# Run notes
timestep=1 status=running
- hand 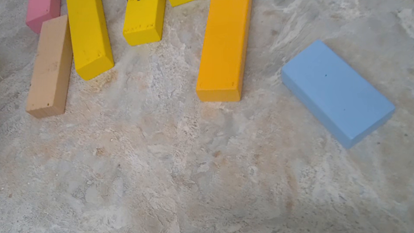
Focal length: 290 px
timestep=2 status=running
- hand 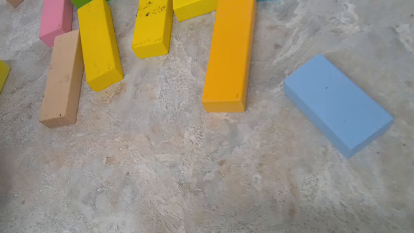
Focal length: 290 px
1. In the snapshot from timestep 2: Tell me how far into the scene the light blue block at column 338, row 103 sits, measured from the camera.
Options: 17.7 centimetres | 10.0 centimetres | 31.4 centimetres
17.7 centimetres
